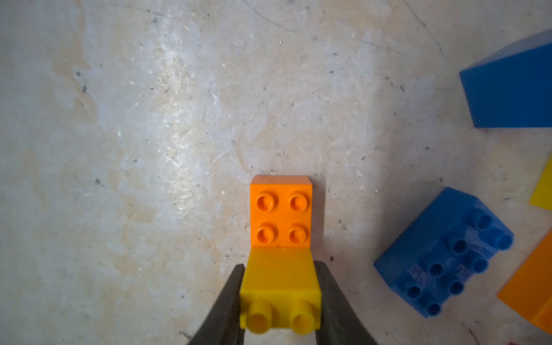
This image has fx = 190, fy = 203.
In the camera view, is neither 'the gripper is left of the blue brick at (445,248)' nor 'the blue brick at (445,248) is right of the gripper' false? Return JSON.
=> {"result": "yes"}
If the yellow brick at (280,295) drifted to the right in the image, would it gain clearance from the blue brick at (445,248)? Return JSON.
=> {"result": "no"}
